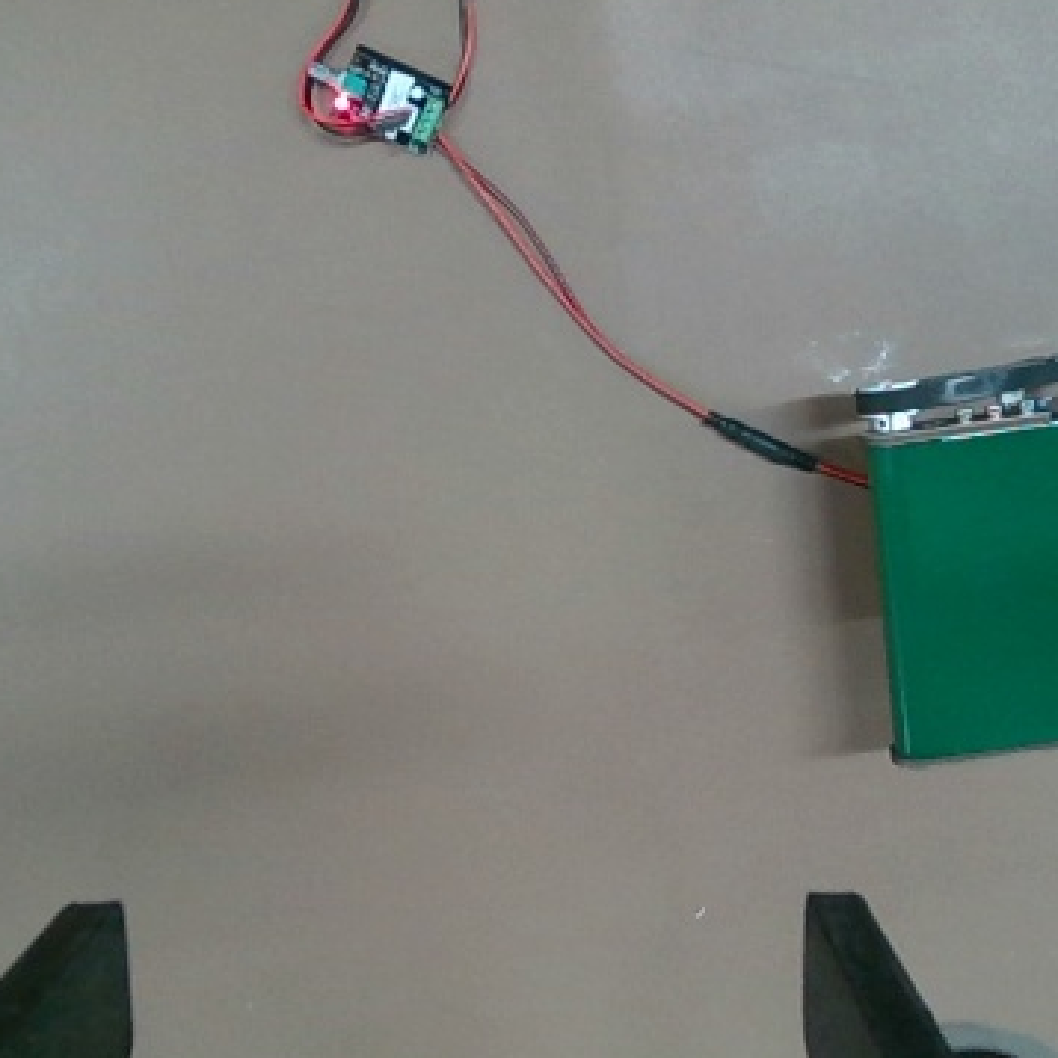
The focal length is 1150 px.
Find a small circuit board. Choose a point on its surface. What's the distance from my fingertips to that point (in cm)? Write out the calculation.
Where the fingertips would meet: at (473, 924), depth ≈ 16.4 cm
Small circuit board: at (380, 90), depth ≈ 54.0 cm
Ahead = object depth - fingertip depth = 54.0 - 16.4 = 37.6 cm
Right of the fingertips ≈ -6.7 cm
Down from the fingertips ≈ -25.1 cm
Straight-line distance = sqrt(ahead^2 + right^2 + down^2) = sqrt(37.6^2 + (-6.7)^2 + (-25.1)^2) = 45.7 cm
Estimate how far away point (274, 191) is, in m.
0.555
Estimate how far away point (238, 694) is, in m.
0.595
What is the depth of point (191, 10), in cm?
54.1
